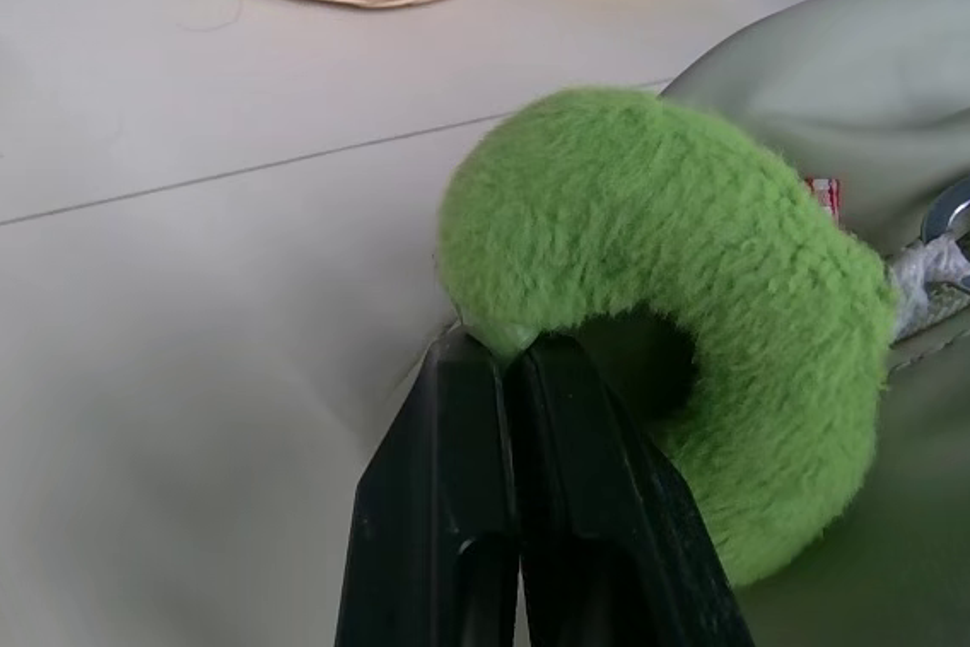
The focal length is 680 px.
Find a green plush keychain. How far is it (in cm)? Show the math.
Location: (675, 279)
Opposite edges: (502, 125), (864, 475)
Span in the image = √((864 − 502)² + (475 − 125)²) = 504 px
Real span ≈ 6.0 cm
Depth = focal length × real span ÷ span in the image = 680 × 6.0 ÷ 504 = 8.1 cm
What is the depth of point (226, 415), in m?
0.192
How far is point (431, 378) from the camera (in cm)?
7.7
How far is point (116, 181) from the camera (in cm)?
23.8
